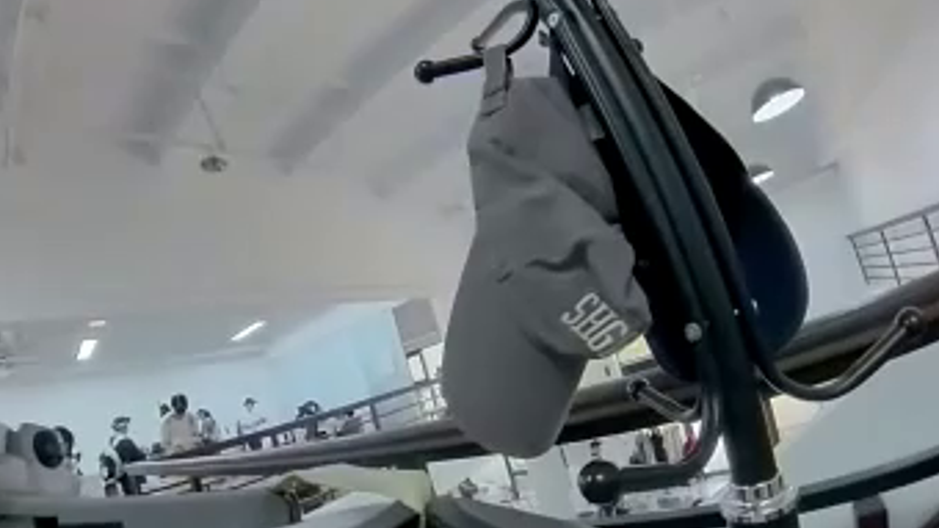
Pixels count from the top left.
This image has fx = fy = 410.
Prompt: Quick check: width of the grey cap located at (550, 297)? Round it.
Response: 10 cm.

